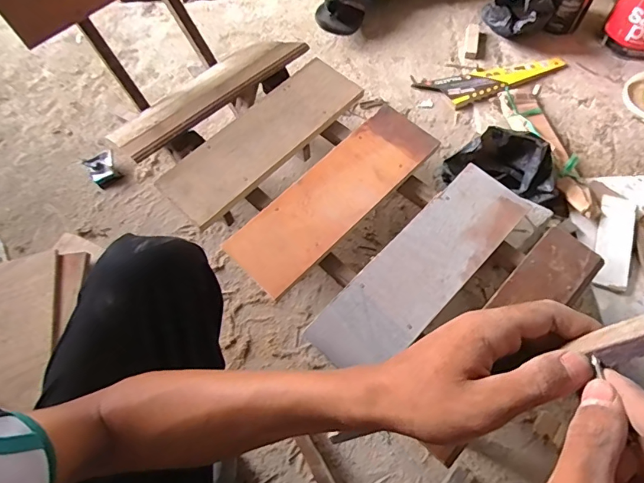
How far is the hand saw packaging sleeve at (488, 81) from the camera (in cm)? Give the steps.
Opposite edges: (410, 86), (565, 66)
Physical size ≈ 37.2 cm
Size in pixels = √((565 − 410)² + (86 − 66)²) = 156 px
Focal length ≈ 440 px
Distance from the camera = focal length × physical size / size in pixels = 440 × 37.2 / 156 = 104.9 cm
